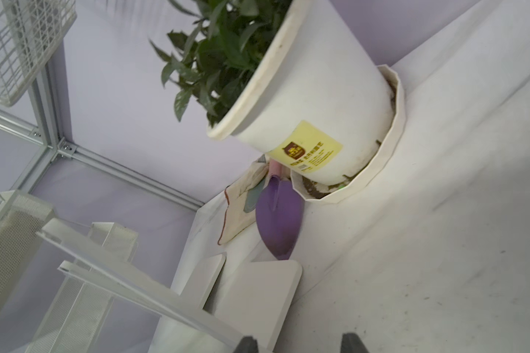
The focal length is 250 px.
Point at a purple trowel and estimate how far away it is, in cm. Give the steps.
Pixel: (279, 217)
Edge pixels: (267, 248), (290, 181)
Span in pixels = √((290 - 267)² + (248 - 181)²) = 71 px
Real span ≈ 8.8 cm
Depth = focal length · real span / span in pixels = 250 · 8.8 / 71 = 31.0 cm
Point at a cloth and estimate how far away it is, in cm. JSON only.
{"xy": [242, 204], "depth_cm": 48.1}
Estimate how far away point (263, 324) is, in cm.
27.0
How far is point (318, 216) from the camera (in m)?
0.296
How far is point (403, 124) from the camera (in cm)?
23.8
